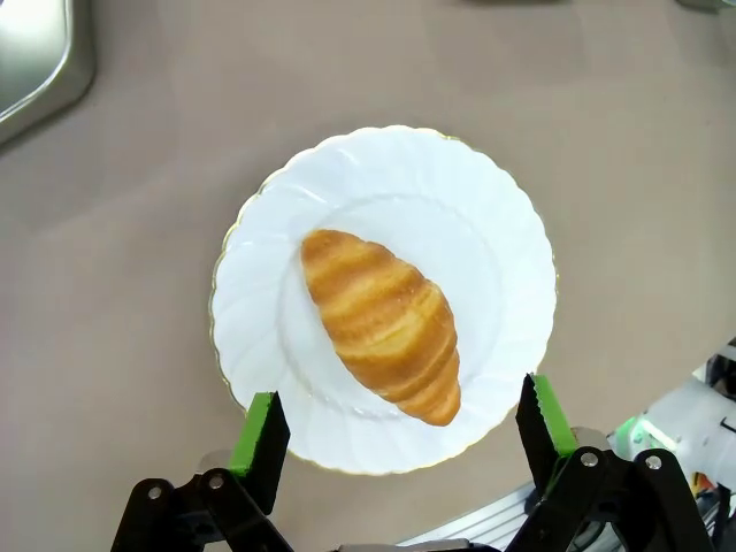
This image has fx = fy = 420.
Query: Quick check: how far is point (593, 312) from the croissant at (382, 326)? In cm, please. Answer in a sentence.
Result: distance from point (593, 312) to the croissant at (382, 326) is roughly 19.5cm
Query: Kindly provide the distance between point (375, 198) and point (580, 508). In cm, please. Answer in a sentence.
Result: The straight-line distance between point (375, 198) and point (580, 508) is 19.5cm.
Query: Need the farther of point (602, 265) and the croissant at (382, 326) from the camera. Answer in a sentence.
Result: When point (602, 265) and the croissant at (382, 326) are compared by camera distance, the farther is point (602, 265).
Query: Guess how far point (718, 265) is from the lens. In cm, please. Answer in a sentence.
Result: From the viewpoint of this photo, point (718, 265) is 33.7cm away.
